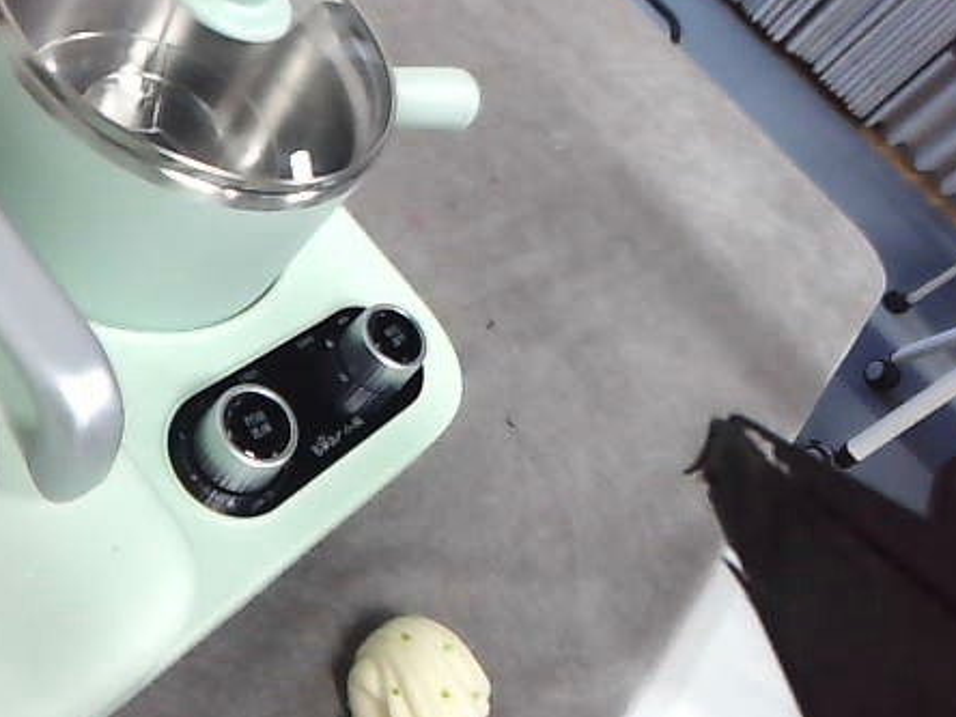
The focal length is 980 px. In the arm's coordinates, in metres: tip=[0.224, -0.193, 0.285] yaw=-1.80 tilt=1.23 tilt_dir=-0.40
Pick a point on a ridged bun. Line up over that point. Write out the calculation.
Ridged bun: at (418, 679)
Going straight down, the gripper lands: below the picture
Gap right in the picture: about 0.139 m
Gap up in the picture: about 0.087 m
Picture right, in the arm's axes = (cos(yaw), sin(yaw)) = (cos(-1.80), sin(-1.80)) = (-0.227, -0.974)
Picture up, in the arm's axes = (-sin(yaw), cos(yaw)) = (0.974, -0.227)
Move = gap right * picture right + gap up * picture up = 0.139 * (-0.227, -0.974) + 0.087 * (0.974, -0.227) = (0.053, -0.155) m
Goal = tip + move = (0.224, -0.193) + (0.053, -0.155) = (0.277, -0.348) m
Length of the move = sqrt(0.053^2 + (-0.155)^2) = 0.164 m
Already lined up (within 0.02 m)? 0.164 >= 0.02, so no
